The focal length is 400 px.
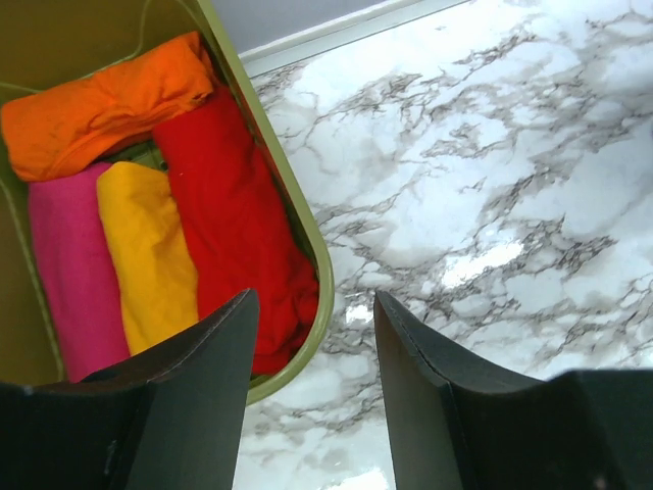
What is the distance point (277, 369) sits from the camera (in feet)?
0.975

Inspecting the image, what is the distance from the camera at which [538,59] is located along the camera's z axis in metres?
0.460

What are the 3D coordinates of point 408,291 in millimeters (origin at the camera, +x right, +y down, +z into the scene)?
(82, 43, 415)

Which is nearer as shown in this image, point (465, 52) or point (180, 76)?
point (180, 76)

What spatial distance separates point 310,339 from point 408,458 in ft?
0.531

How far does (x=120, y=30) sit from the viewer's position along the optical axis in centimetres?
37.5

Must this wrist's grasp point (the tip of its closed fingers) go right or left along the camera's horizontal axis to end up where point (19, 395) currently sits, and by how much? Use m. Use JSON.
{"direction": "left", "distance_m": 0.026}

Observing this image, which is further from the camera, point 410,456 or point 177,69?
point 177,69

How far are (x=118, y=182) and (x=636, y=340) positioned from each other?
51.5cm

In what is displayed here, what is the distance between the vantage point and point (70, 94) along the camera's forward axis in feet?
1.228

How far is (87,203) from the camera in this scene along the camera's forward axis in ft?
1.184

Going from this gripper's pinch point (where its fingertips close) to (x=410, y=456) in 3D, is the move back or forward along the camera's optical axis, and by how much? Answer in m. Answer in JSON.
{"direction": "back", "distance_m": 0.066}

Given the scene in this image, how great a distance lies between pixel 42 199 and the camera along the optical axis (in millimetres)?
372

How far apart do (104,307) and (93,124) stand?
173mm

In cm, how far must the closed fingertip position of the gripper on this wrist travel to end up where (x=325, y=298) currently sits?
10.2

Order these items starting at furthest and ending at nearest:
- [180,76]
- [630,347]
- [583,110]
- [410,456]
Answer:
[583,110] → [630,347] → [180,76] → [410,456]

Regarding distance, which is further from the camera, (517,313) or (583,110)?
(583,110)

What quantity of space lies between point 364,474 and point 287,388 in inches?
4.34

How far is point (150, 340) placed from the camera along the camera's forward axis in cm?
32.2

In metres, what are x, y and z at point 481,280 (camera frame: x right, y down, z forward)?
(0.158, 0.031, 0.414)

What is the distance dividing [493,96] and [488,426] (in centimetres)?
48.1

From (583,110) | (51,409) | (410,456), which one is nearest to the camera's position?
(51,409)

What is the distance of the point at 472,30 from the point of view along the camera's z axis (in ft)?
1.549

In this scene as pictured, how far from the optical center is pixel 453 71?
0.462 meters

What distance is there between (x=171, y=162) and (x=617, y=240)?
0.456 m

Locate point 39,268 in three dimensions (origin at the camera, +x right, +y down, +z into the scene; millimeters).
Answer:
(-265, 17, 361)

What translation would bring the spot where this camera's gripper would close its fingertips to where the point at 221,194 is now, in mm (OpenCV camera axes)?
(-87, -67, 198)
